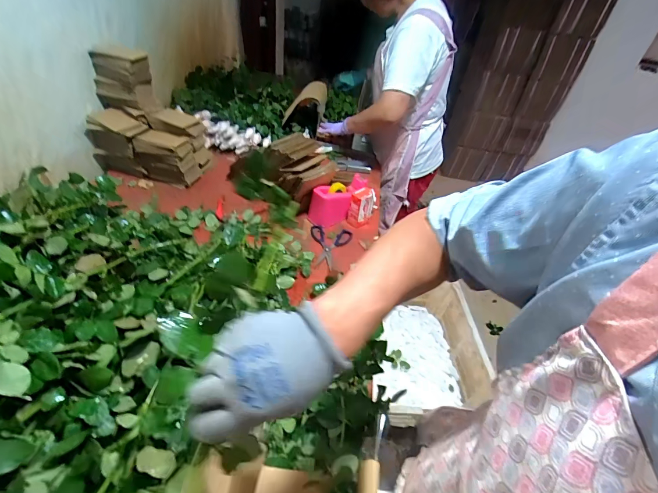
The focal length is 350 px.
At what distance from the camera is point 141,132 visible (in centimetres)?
107.2

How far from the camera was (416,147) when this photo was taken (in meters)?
1.340

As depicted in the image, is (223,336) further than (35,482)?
No

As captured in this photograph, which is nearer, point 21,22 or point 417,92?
point 21,22

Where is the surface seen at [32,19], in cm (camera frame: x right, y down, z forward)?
(-71.4, -54.8, 83.4)

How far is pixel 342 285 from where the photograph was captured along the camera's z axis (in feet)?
1.111

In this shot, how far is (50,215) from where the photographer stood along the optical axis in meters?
0.634

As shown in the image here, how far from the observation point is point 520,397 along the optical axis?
24.7 centimetres

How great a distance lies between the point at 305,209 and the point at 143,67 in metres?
0.633

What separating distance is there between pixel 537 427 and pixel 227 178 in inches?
45.73

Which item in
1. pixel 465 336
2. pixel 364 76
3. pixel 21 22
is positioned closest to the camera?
pixel 21 22

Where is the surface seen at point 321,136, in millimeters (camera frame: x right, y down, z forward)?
(-33, -473, 1483)

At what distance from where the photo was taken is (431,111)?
50.99 inches

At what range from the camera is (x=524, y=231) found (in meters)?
0.290

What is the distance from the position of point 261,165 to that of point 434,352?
1.083 meters

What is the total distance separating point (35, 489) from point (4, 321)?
21.8 centimetres

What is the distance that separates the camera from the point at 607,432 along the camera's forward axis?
0.177m

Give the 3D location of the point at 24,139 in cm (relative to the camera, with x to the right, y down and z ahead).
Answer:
(-76.4, -26.9, 86.6)

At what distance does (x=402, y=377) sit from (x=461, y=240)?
3.921ft

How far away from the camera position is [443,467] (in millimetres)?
347

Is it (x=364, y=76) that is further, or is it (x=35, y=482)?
(x=364, y=76)

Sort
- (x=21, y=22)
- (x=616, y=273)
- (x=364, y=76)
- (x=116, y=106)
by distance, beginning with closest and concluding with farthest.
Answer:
(x=616, y=273) < (x=21, y=22) < (x=116, y=106) < (x=364, y=76)

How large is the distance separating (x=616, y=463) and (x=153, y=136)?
1.221 m
